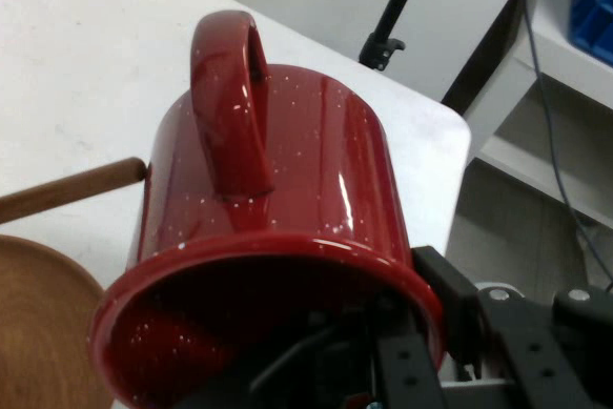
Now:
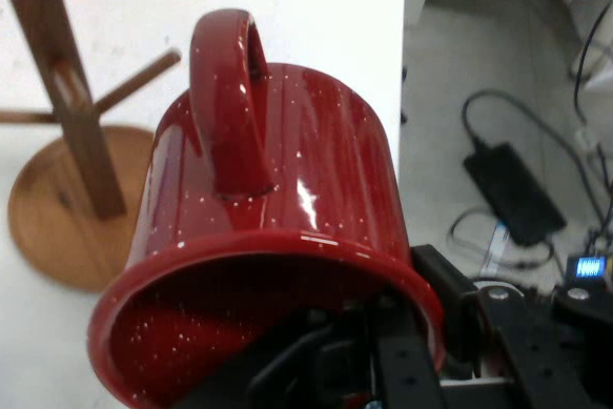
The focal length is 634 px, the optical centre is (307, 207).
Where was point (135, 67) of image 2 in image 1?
[107, 161]
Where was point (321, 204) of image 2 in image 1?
moved
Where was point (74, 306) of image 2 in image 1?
out of view
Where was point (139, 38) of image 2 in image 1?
[128, 128]
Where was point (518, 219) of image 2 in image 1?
out of view
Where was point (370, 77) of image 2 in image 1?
hidden
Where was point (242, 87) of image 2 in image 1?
moved
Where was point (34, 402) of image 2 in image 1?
out of view
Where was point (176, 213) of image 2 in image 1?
moved
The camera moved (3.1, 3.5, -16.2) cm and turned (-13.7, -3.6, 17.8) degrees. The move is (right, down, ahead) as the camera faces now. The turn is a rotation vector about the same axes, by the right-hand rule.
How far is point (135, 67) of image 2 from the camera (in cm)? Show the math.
In image 1: (107, 161)
Lens distortion: small
With the camera's turn undone = (107, 161) rotated by (13.7, 3.6, -17.8) degrees = (115, 68)
Shift in x = 115 - 135 = -20 px
Pixels from centre = 115 - 307 = -192 px
Depth = (focal length × move right - pixels from centre × move ahead) / shift = (634 × 3.1 - (-192) × (-16.2)) / (-20) = (1965.4 - 3110.4) / (-20) = -1145 / (-20) = 57.2 cm
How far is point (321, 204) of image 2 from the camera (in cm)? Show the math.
In image 1: it moved, so can't triangulate
Estimated depth ≈ 14.8 cm
